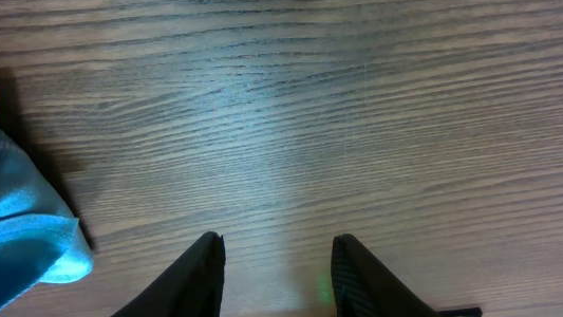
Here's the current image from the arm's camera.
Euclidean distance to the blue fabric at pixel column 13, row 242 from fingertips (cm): 16.7
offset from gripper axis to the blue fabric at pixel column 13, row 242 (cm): left by 14.1 and down by 6.1
